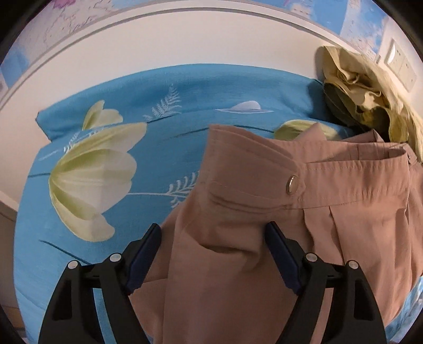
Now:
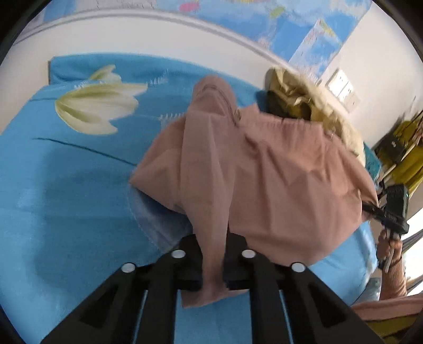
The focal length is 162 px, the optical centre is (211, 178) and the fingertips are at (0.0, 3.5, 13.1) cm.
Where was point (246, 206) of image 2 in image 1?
out of view
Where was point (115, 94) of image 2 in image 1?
[105, 155]
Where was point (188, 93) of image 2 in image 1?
[206, 120]
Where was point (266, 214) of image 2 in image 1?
out of view
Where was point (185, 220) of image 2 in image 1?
out of view
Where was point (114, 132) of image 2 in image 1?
[110, 236]
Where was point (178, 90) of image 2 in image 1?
[193, 118]
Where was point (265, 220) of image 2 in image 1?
out of view
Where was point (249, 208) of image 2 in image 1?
out of view
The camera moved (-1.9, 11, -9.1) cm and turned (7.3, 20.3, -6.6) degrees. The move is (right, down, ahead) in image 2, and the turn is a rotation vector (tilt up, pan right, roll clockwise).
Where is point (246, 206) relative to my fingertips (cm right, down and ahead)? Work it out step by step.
In image 1: out of view, so can't triangulate
Depth by eye ≈ 13.9 cm
Right of the camera = (x - centre x) * depth / focal length = (246 - 211) * 13.9 / 162 = 3.0 cm
Down from the camera = (y - centre y) * depth / focal length = (206 - 178) * 13.9 / 162 = 2.4 cm
Offset = (right, down, depth) - fingertips = (3.0, 2.4, 13.9) - (0.0, 3.5, 13.1) = (3.0, -1.1, 0.8) cm
Would the fingertips close on that exact spot? maybe
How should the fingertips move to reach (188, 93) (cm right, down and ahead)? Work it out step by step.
In image 1: (206, 120)
Lens distortion: too large to triangulate
Depth by eye ≈ 28.7 cm
Right of the camera ≈ -4.7 cm
Down from the camera ≈ -17.0 cm
Offset = (right, down, depth) - fingertips = (-4.7, -17.0, 28.7) - (0.0, 3.5, 13.1) = (-4.7, -20.5, 15.6) cm
Would the fingertips close on that exact spot? no
